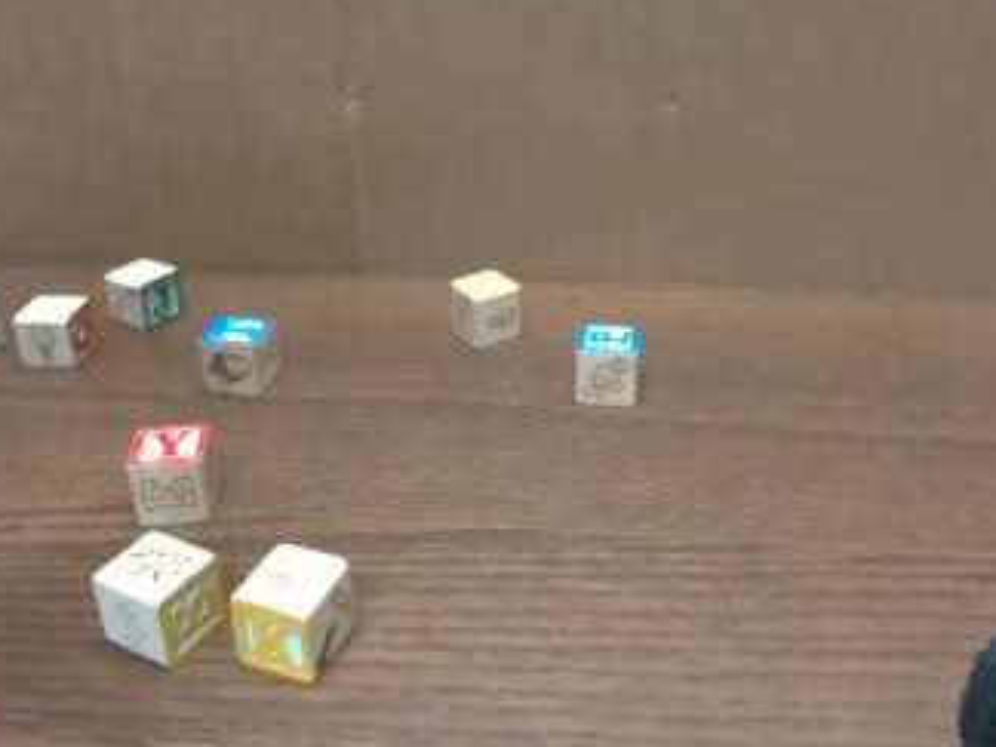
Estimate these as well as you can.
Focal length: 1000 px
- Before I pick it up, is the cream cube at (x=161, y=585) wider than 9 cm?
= No.
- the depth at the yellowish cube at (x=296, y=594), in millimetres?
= 328
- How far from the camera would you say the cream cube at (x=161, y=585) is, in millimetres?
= 335
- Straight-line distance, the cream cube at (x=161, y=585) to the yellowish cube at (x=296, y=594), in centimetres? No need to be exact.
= 5
